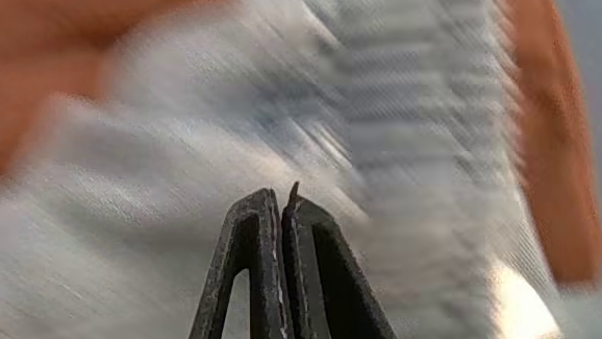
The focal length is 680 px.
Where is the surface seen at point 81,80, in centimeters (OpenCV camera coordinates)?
(-7.0, -2.8, 21.2)

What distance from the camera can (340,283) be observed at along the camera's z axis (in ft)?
0.35

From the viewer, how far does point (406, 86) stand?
0.510 ft

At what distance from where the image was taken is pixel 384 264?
150 mm

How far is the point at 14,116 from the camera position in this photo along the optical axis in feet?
0.66

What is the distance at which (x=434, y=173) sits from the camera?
0.15 meters

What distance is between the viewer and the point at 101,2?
8.68 inches

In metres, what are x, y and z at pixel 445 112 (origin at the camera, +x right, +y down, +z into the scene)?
(0.031, -0.012, 0.154)

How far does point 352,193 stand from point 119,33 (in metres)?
0.11

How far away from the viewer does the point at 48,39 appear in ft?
0.69

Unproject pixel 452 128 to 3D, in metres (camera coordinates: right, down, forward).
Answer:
(0.032, -0.008, 0.153)

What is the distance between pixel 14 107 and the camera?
0.20 meters

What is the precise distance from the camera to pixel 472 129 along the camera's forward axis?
0.505 feet
